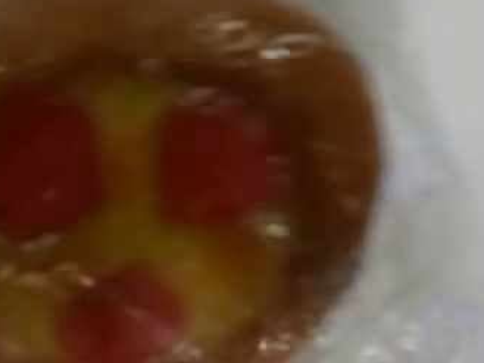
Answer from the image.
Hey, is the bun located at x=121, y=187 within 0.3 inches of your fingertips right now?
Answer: No
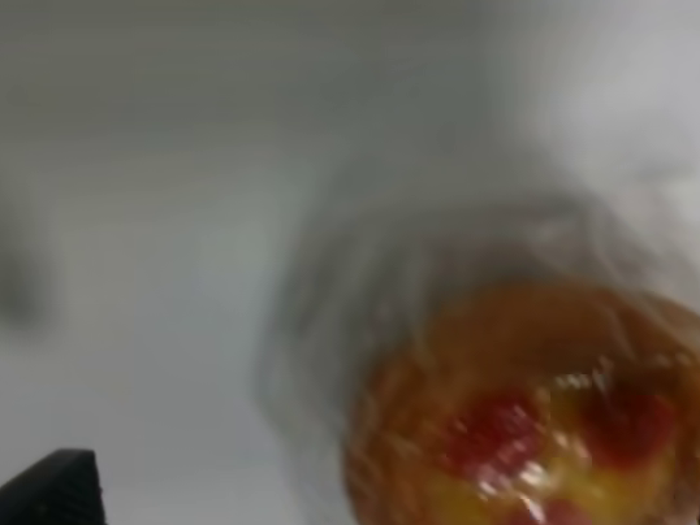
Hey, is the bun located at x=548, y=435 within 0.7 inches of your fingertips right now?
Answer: No
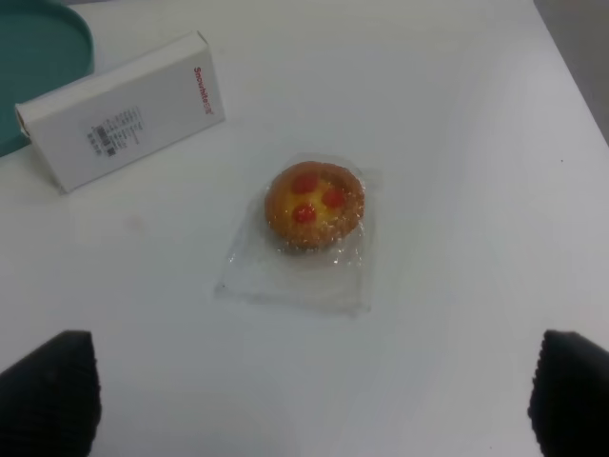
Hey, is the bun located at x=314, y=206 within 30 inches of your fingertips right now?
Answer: Yes
